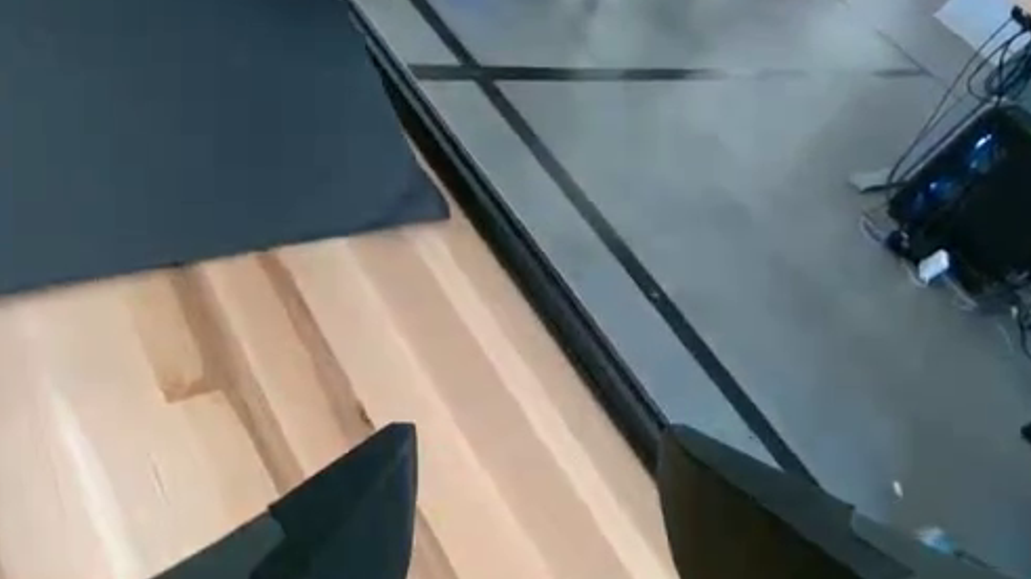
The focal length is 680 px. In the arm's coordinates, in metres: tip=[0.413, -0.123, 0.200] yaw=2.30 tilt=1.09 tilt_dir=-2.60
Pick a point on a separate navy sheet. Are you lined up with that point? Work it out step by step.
Separate navy sheet: at (89, 122)
Where the gripper would land if it went straight down: below the picture
Offset right in the picture ≈ -0.190 m
Offset up in the picture ≈ 0.308 m
Picture right, in the arm's axes = (cos(yaw), sin(yaw)) = (cos(2.30), sin(2.30)) = (-0.666, 0.746)
Picture up, in the arm's axes = (-sin(yaw), cos(yaw)) = (-0.746, -0.666)
Move = offset right · picture right + offset up · picture up = -0.190 · (-0.666, 0.746) + 0.308 · (-0.746, -0.666) = (-0.103, -0.347) m
Goal = tip + move = (0.413, -0.123) + (-0.103, -0.347) = (0.310, -0.470) m
Distance to move = √((-0.103)² + (-0.347)²) = 0.362 m
Lined up (within 0.02 m)? 0.362 ≥ 0.02, so no
